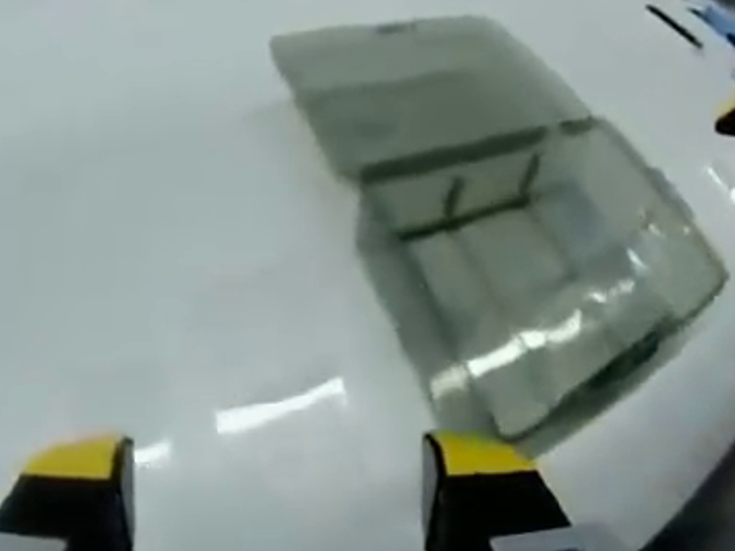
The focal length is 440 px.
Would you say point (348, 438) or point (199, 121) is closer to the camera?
point (348, 438)

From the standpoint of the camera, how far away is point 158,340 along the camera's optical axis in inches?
6.69

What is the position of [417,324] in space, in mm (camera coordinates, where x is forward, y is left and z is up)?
(188, -22, -21)

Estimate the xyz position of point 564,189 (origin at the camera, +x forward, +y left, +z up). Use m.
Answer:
(0.247, -0.122, 0.049)

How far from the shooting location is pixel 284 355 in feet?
0.57

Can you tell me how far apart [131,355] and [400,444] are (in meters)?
0.12

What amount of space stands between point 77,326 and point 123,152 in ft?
0.39

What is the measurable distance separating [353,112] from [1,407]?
22.2 centimetres

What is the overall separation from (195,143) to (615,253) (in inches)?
10.04

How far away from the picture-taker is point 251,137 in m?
0.24

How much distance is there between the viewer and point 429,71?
0.25 m

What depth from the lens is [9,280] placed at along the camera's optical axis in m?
0.17

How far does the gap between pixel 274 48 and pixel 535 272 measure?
0.19 m

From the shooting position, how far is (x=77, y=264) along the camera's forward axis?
0.602ft

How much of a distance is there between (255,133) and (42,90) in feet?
0.67

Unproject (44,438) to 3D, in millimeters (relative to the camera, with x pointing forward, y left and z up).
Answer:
(137, 128, -71)

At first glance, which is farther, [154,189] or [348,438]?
[154,189]

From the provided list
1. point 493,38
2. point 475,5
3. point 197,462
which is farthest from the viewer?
point 475,5

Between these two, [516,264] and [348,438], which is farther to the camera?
[516,264]

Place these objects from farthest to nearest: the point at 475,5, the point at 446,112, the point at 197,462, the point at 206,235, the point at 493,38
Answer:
the point at 475,5
the point at 493,38
the point at 446,112
the point at 206,235
the point at 197,462

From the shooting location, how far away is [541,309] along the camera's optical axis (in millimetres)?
201

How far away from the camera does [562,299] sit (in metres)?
0.21

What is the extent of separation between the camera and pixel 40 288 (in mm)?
173
